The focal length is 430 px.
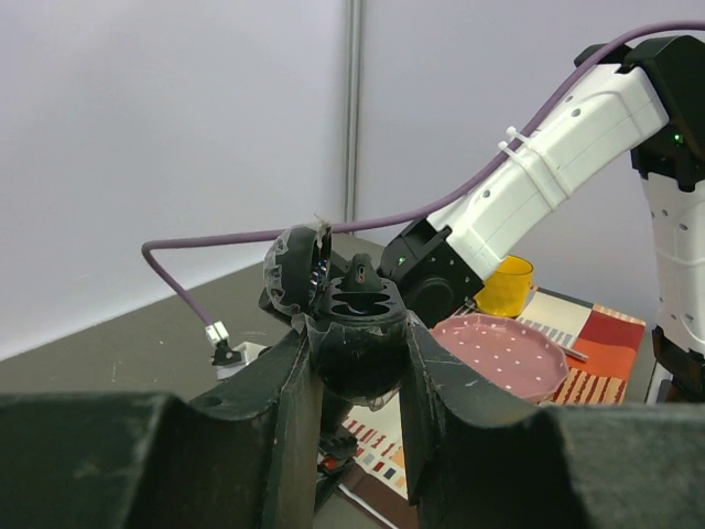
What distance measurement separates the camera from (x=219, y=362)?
0.400 meters

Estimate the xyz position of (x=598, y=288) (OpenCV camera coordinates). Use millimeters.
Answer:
(449, 43, 797)

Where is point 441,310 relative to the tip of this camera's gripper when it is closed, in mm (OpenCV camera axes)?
(64, 16, 186)

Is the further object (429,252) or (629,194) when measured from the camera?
(629,194)

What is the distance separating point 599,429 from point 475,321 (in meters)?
0.687

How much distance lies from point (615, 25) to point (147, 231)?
0.835 m

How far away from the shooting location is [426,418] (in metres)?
0.073

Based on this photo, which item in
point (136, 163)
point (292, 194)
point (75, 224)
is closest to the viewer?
point (75, 224)

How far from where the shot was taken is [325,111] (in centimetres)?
97.9

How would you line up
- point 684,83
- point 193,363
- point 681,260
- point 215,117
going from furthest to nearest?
1. point 215,117
2. point 193,363
3. point 681,260
4. point 684,83

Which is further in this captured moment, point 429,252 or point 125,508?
point 429,252

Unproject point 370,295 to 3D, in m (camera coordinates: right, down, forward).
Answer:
(0.004, 0.009, 0.126)

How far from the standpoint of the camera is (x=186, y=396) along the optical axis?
1.771ft

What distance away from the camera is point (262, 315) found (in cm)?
71.9

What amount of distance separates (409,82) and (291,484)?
38.02 inches

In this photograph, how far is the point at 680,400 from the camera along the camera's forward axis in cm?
47.1

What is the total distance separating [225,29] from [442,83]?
429mm

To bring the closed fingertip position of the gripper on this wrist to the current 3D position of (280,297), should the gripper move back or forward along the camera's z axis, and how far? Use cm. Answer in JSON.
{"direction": "back", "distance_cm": 4.0}

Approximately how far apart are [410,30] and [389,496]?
86.2 cm

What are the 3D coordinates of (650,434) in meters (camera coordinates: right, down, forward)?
(0.022, 0.013, 0.031)

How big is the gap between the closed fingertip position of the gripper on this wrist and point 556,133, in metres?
0.252

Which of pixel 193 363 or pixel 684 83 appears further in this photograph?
pixel 193 363

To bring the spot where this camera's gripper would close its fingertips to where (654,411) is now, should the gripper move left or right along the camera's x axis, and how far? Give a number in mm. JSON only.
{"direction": "right", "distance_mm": 22}

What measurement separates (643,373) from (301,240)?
0.679 m

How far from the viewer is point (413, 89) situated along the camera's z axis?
92.6 cm

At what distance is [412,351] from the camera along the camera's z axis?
106mm

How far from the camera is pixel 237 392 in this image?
0.079m
